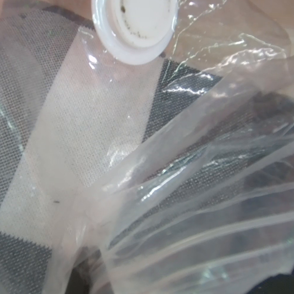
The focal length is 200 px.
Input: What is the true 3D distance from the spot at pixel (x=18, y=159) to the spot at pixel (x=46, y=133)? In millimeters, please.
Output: 21 mm
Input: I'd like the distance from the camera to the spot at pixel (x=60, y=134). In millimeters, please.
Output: 107 mm
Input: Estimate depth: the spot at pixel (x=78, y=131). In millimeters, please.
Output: 111 mm
